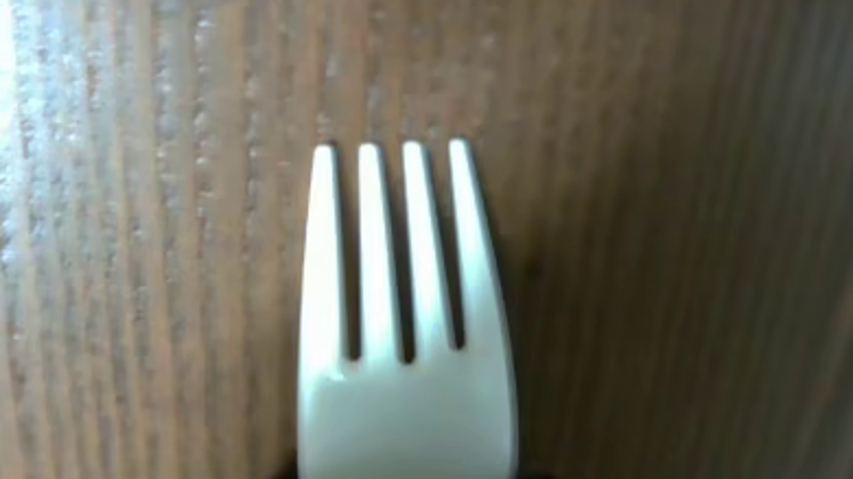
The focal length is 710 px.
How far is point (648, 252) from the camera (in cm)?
9.4
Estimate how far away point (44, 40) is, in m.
0.07
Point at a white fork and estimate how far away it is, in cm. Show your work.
Pixel: (407, 425)
Edge pixels: (298, 396), (512, 396)
Size in the image = 512 - 298 = 214 px
Actual size ≈ 2.6 cm
Distance from the camera = focal length * actual size / size in the image = 710 * 2.6 / 214 = 8.6 cm
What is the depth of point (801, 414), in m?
0.11
